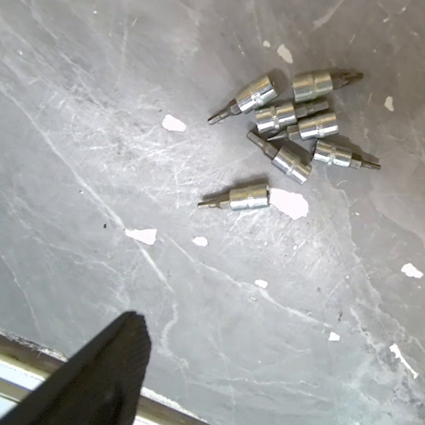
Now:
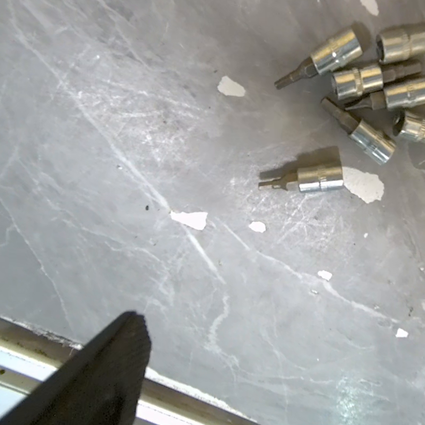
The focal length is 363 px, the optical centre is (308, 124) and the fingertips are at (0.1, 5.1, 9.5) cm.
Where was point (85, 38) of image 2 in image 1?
[53, 87]
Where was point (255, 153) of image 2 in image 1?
[195, 178]
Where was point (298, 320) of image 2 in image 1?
[240, 325]
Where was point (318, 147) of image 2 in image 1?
[249, 172]
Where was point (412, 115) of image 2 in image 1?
[323, 143]
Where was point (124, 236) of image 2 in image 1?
[85, 251]
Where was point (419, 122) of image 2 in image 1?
[329, 149]
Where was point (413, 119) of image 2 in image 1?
[324, 146]
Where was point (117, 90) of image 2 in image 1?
[79, 128]
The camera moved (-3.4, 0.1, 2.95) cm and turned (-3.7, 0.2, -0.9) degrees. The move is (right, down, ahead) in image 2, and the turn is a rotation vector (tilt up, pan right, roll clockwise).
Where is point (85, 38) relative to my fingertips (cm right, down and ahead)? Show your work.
Match in image 1: (53, 87)
Lens distortion: small
Without the rotation = (53, 87) rotated by (3.7, -0.2, 0.9) degrees = (50, 59)
Parallax in x = 50 - 85 = -35 px
Pixels from centre = 50 - 308 = -258 px
Depth = (focal length * move right - pixels from centre * move ahead) / parallax = (363 * (-3.4) - (-258) * 2.95) / (-35) = (-1234.2 - (-761.1)) / (-35) = -473.1 / (-35) = 13.5 cm
Right of the camera: about -8.4 cm
Down from the camera: about -3.0 cm
Offset = (right, down, depth) - fingertips = (-8.4, -3.0, 13.5) - (0.1, 5.1, 9.5) = (-8.5, -8.1, 4.0) cm
Between the fingers? no
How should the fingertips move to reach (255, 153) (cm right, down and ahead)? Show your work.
Match in image 1: (195, 178)
Lens distortion: small
Without the rotation = (195, 178) rotated by (3.7, -0.2, 0.9) degrees = (194, 153)
Parallax in x = 194 - 255 = -61 px
Pixels from centre = 194 - 308 = -114 px
Depth = (focal length * move right - pixels from centre * move ahead) / parallax = (363 * (-3.4) - (-114) * 2.95) / (-61) = (-1234.2 - (-336.3)) / (-61) = -897.9 / (-61) = 14.7 cm
Right of the camera = (x - centre x) * depth / focal length = (255 - 308) * 14.7 / 363 = -2.1 cm
Down from the camera = (y - centre y) * depth / focal length = (153 - 124) * 14.7 / 363 = 1.2 cm
Offset = (right, down, depth) - fingertips = (-2.1, 1.2, 14.7) - (0.1, 5.1, 9.5) = (-2.2, -3.9, 5.2) cm
Between the fingers? no
